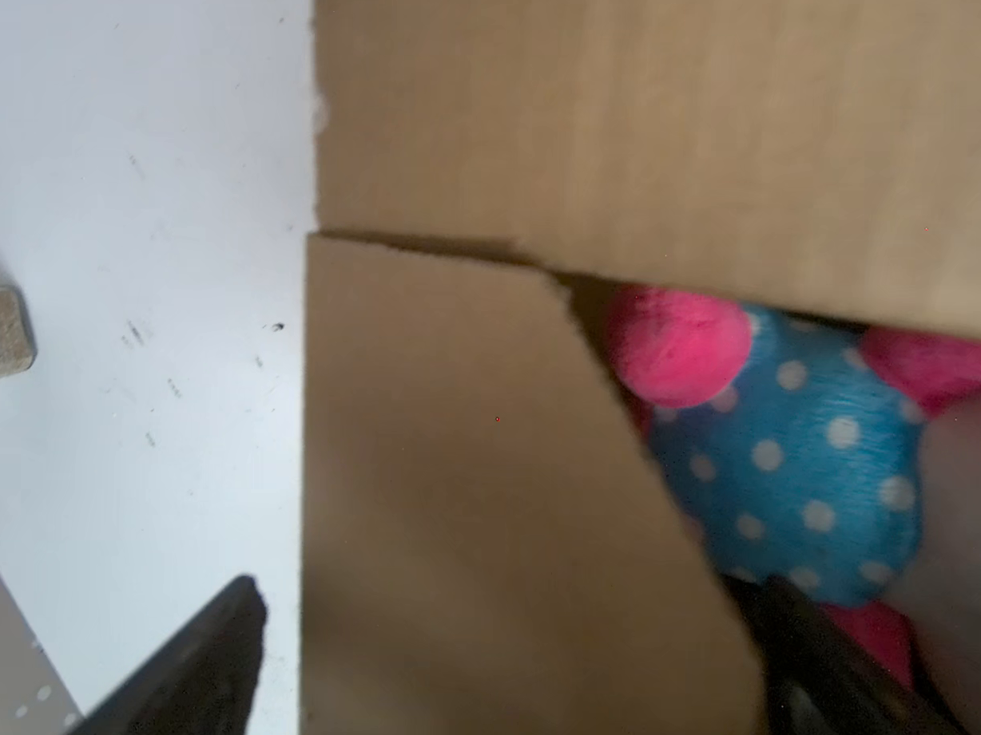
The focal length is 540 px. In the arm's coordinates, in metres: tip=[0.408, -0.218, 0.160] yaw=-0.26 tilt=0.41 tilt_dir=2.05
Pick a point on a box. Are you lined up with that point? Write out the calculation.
Box: at (834, 69)
Where the gripper would land: (594, 359)
Error right in the picture ≈ 0.040 m
Error up in the picture ≈ 0.077 m
Picture right, in the arm's axes = (cos(yaw), sin(yaw)) = (cos(-0.26), sin(-0.26)) = (0.966, -0.257)
Picture up, in the arm's axes = (-sin(yaw), cos(yaw)) = (0.257, 0.966)
Move = error right * picture right + error up * picture up = 0.040 * (0.966, -0.257) + 0.077 * (0.257, 0.966) = (0.058, 0.064) m
Target = tip + move = (0.408, -0.218) + (0.058, 0.064) = (0.466, -0.154) m
Length of the move = sqrt(0.058^2 + 0.064^2) = 0.086 m
Lined up (within 0.02 m)? 0.086 >= 0.02, so no
